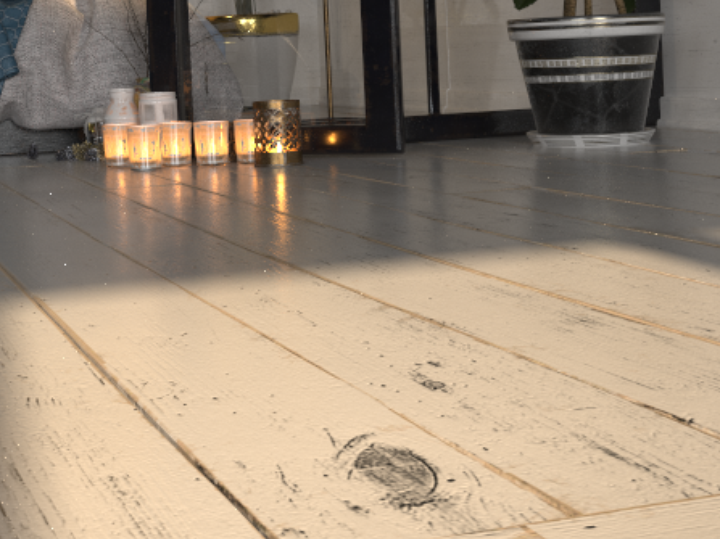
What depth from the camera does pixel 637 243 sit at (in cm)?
176

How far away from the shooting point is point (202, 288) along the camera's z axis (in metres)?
1.54

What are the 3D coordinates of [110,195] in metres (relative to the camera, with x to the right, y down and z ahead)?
(-0.45, -0.13, 2.57)

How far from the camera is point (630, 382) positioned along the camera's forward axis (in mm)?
1072

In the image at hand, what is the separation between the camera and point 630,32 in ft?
10.4

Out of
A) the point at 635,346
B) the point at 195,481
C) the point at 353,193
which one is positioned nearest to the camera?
the point at 195,481

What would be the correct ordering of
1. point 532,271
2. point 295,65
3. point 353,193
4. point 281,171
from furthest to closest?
point 295,65 > point 281,171 > point 353,193 > point 532,271

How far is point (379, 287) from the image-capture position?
1.51 metres

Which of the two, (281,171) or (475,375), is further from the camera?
(281,171)

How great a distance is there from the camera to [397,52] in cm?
311

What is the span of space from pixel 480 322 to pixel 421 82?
7.80 ft

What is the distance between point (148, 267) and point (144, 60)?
1991 mm

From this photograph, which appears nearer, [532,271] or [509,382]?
[509,382]

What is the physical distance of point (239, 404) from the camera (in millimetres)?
1033

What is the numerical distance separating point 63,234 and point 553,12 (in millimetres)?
2029

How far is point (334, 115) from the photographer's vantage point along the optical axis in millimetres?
3208

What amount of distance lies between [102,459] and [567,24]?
2.44m

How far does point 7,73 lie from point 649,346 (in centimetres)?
265

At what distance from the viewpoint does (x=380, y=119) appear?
315 cm

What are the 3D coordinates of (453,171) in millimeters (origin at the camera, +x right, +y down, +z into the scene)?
(181, -192, 2802)

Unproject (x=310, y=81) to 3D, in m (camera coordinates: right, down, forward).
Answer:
(-0.11, -0.43, 3.22)

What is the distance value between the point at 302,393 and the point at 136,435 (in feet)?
0.48

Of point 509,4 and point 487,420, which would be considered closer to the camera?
point 487,420
